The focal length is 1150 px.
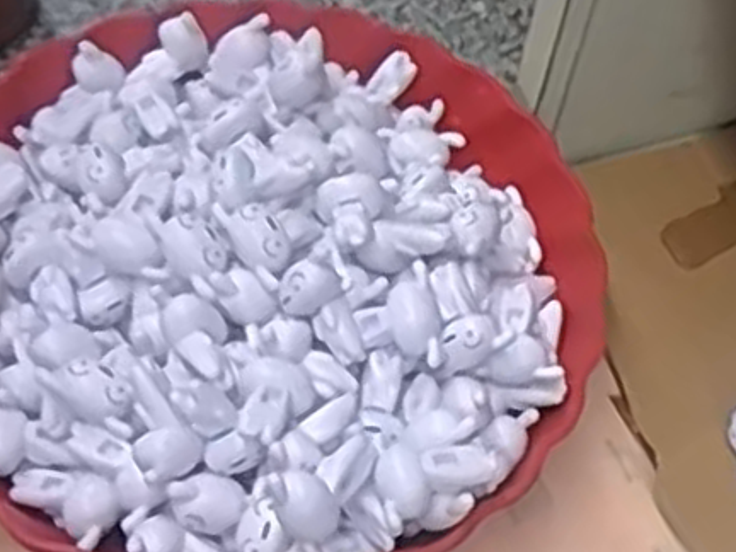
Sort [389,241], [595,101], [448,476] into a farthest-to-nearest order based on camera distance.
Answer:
[595,101] → [389,241] → [448,476]

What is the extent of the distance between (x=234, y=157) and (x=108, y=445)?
0.339ft

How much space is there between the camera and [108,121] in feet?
1.397

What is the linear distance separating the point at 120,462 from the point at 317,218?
10.7cm

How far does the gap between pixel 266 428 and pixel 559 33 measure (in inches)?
7.26

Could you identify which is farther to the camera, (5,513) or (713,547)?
(713,547)

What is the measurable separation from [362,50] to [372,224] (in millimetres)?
101

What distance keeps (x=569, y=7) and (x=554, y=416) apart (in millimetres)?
144

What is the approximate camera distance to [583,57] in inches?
16.90

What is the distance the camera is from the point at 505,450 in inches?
14.81

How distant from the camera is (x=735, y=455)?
401mm

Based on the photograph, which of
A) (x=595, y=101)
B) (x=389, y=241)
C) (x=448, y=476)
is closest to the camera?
(x=448, y=476)

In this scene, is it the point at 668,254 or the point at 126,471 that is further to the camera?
the point at 668,254

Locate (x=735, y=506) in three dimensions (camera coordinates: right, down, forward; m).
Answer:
(0.130, 0.081, 0.394)

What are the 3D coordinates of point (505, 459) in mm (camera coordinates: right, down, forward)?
(45, 61, 376)

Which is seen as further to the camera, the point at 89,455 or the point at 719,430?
the point at 719,430

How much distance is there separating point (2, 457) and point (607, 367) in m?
0.222

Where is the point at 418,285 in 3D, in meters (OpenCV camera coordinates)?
(0.016, 0.003, 0.372)

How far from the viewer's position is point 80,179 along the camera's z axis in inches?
16.02

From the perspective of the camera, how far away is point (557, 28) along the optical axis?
0.415 meters

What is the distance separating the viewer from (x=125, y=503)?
35.5 cm

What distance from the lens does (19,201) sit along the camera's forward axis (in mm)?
412

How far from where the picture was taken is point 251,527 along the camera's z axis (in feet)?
1.130
